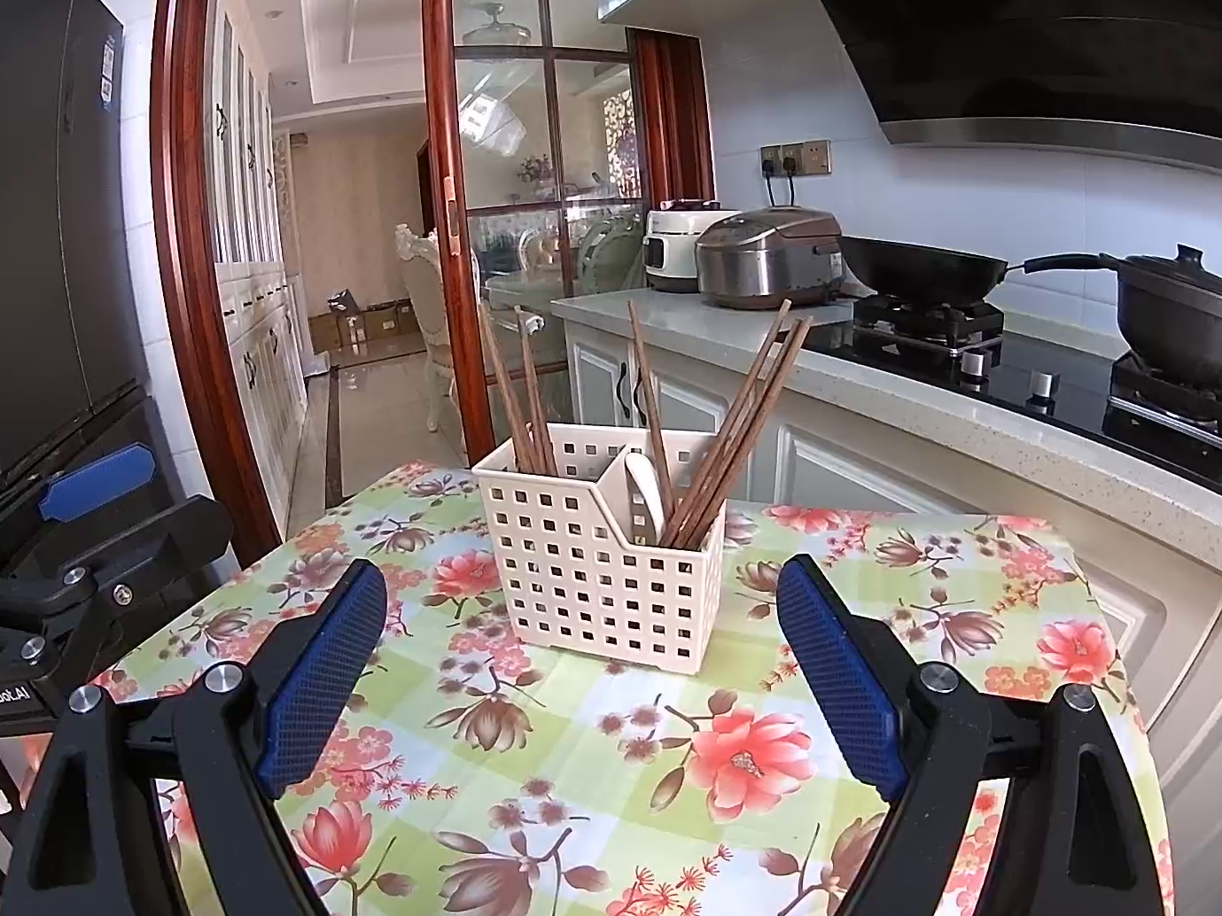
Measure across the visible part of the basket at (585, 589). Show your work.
True size ≈ 16.0 cm
Edges: (587, 652), (604, 427)
Size in pixels = √((604 - 587)² + (652 - 427)²) = 226 px
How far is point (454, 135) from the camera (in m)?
1.318
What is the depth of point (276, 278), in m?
2.819
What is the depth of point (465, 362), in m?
1.538
